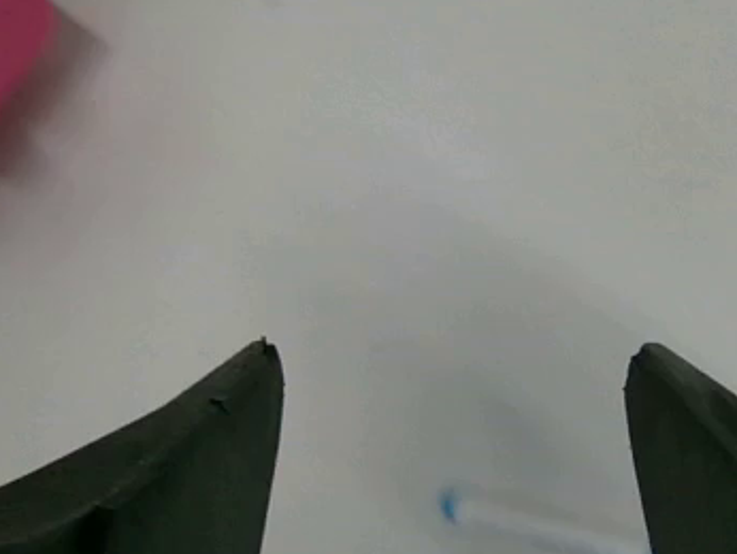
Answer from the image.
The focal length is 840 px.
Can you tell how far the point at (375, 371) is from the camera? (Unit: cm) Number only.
40.9

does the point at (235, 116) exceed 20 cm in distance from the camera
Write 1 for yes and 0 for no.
1

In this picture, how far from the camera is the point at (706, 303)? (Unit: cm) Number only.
35.5

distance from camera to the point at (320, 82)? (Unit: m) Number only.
0.459

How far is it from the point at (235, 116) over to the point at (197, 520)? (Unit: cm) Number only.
39.3

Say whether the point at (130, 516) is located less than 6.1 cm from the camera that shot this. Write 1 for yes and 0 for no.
0

